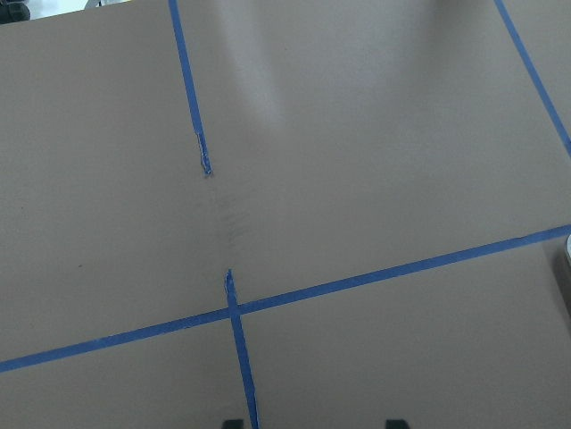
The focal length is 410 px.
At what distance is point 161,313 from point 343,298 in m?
0.182

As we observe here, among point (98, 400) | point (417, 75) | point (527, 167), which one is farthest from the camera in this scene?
point (417, 75)

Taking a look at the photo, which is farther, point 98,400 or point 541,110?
point 541,110

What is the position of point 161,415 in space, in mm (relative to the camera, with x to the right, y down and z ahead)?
(-115, 184, 386)

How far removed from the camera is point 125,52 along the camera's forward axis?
19.72 inches

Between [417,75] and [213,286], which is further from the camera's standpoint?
[417,75]

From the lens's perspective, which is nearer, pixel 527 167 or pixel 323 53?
pixel 527 167

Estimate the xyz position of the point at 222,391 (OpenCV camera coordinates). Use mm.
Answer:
(-60, 165, 392)

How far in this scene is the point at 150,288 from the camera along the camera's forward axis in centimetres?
42.0

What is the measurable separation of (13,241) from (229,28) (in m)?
0.345

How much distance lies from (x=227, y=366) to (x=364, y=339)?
13.5 cm

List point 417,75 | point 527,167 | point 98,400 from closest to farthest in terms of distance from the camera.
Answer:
point 98,400 → point 527,167 → point 417,75

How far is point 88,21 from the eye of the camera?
51.4cm

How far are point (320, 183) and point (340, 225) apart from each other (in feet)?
0.168

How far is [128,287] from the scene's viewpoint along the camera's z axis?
0.420m

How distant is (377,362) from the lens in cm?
39.9

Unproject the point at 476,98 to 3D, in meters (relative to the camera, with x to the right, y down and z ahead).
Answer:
(0.221, -0.137, 0.481)

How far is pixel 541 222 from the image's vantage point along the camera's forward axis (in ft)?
1.435

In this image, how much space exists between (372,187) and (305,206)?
76mm

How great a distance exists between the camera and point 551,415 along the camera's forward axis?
0.384m

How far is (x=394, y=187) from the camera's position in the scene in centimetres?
45.0

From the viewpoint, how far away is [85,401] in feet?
1.277

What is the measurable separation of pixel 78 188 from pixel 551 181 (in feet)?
1.687
